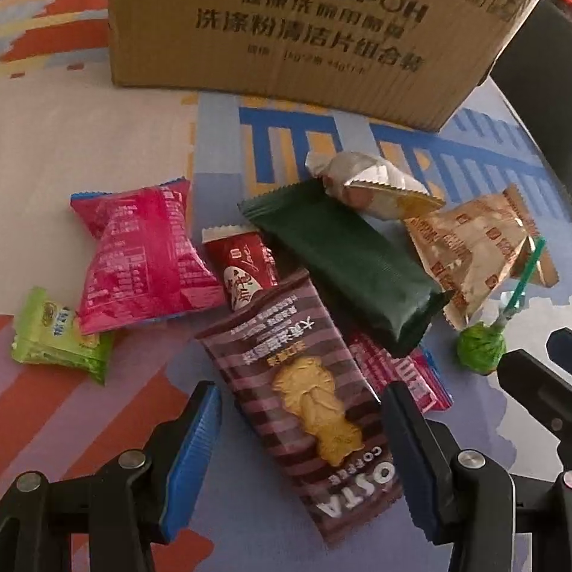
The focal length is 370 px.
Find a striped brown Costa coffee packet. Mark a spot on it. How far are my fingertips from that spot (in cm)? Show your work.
Where the fingertips would meet: at (300, 391), depth ≈ 13.1 cm
Striped brown Costa coffee packet: at (286, 365), depth ≈ 11.9 cm
Forward = object depth − fingertip depth = 11.9 − 13.1 = -1.2 cm
Right of the fingertips ≈ -0.4 cm
Down from the fingertips ≈ -1.2 cm
Distance = √(forward² + right² + down²) = √((-1.2)² + (-0.4)² + (-1.2)²) = 1.7 cm
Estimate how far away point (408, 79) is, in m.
0.194
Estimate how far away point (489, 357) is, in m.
0.151
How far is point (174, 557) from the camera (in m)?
0.105
